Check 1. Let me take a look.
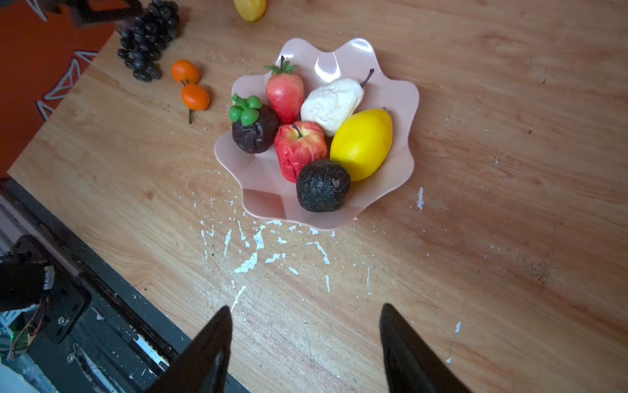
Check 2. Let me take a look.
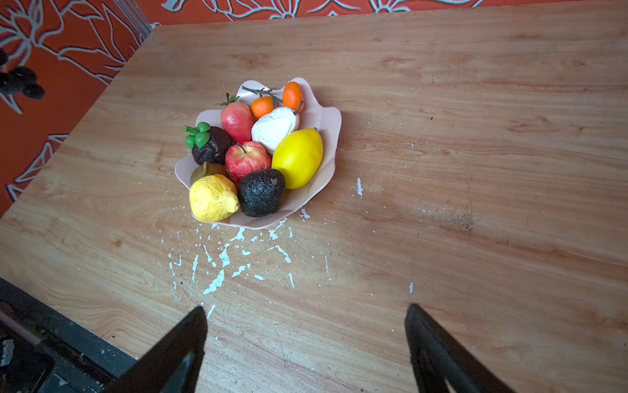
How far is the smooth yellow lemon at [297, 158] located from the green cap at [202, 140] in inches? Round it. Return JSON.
{"result_in": 5}
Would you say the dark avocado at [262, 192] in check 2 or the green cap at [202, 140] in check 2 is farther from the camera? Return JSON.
{"result": "green cap"}
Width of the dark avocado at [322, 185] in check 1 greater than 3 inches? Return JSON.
{"result": false}
